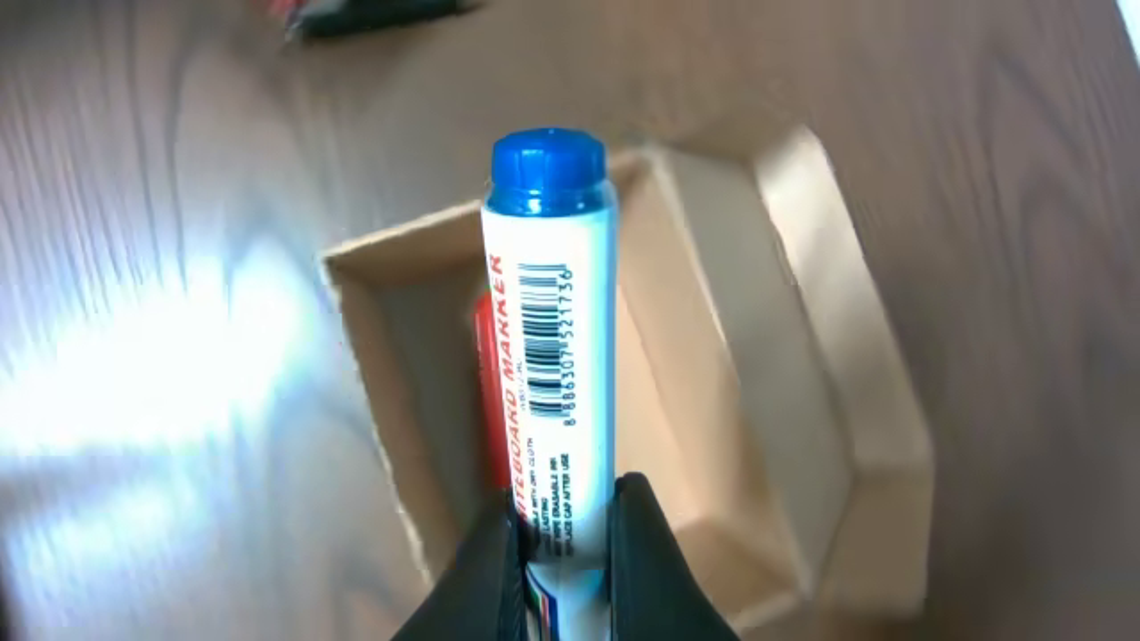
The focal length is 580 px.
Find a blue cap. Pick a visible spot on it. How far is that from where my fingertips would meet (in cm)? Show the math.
Where the fingertips would meet: pixel (563, 530), depth ≈ 9.5 cm
Blue cap: pixel (544, 159), depth ≈ 6.4 cm
Forward = object depth - fingertip depth = 6.4 - 9.5 = -3.1 cm
Right of the fingertips ≈ -0.2 cm
Down from the fingertips ≈ -5.2 cm
Total distance = sqrt(forward^2 + right^2 + down^2) = sqrt((-3.1)^2 + (-0.2)^2 + (-5.2)^2) = 6.1 cm
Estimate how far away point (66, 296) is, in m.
0.291
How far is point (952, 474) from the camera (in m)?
0.349
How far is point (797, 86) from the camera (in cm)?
35.0
